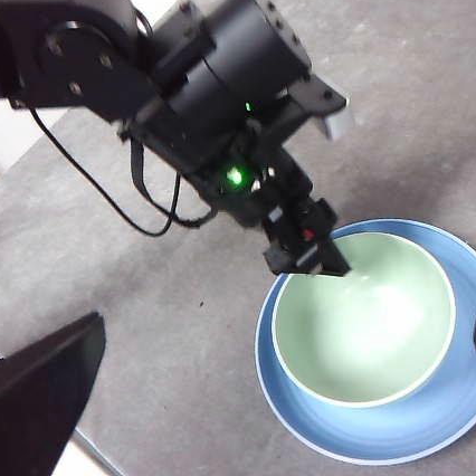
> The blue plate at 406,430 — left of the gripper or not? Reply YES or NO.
NO
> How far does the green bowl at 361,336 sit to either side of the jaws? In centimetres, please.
Around 5.8 centimetres to the right.
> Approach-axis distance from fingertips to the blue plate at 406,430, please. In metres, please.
Approximately 0.170 metres.
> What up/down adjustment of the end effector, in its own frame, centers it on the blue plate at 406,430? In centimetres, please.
The gripper should go 20.4 centimetres down.
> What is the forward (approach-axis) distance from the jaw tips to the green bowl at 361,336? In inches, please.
Estimated 9.4 inches.
